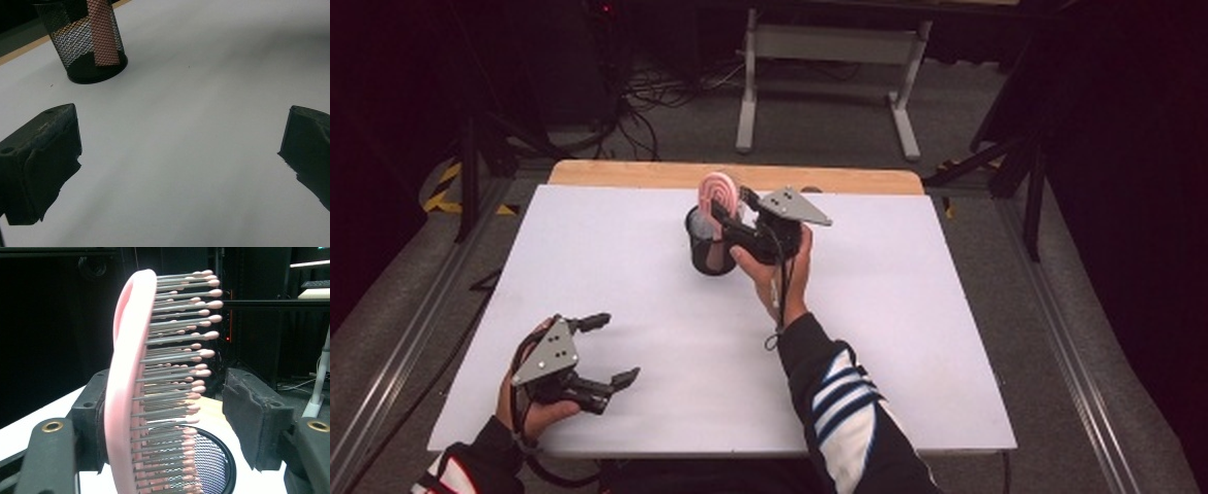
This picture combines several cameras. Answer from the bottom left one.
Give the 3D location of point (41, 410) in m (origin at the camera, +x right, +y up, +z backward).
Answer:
(-0.248, -0.080, -0.437)

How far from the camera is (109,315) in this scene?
1.301 metres

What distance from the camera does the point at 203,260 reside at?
1297 mm

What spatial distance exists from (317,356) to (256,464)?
196.9cm

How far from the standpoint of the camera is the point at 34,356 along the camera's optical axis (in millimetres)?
1025

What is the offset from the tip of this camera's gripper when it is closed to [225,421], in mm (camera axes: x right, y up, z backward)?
(97, -78, -266)

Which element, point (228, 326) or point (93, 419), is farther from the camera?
point (228, 326)

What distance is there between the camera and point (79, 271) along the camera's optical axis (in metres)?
1.101

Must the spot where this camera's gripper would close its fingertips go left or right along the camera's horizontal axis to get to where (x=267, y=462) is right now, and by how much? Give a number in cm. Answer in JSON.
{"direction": "right", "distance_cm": 3.3}

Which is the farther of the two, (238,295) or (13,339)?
(238,295)

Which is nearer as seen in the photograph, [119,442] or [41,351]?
[119,442]

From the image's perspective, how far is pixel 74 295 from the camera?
1114 millimetres

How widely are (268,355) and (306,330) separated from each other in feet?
1.274

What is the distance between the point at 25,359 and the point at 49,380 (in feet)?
0.537

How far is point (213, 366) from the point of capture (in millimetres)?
1739

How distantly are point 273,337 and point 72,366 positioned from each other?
1.250 meters

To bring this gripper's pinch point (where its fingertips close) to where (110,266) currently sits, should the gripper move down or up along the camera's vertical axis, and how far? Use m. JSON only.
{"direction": "up", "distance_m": 0.586}

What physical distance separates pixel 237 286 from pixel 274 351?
57.8 centimetres

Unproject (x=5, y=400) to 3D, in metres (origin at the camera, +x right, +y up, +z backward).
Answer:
(-0.716, -0.137, -0.965)

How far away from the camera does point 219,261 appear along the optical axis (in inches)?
62.95

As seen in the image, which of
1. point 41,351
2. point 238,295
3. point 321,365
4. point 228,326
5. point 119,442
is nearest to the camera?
point 119,442

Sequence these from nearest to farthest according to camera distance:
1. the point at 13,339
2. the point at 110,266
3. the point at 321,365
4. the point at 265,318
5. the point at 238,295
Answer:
the point at 13,339 → the point at 110,266 → the point at 321,365 → the point at 265,318 → the point at 238,295

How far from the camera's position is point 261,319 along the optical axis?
1.575 metres

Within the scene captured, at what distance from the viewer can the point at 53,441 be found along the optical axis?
5.9 cm

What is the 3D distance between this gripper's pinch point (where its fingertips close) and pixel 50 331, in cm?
111.7

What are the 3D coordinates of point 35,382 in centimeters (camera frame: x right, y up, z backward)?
(-62.9, -5.8, -105.4)

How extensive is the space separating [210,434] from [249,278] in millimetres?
1626
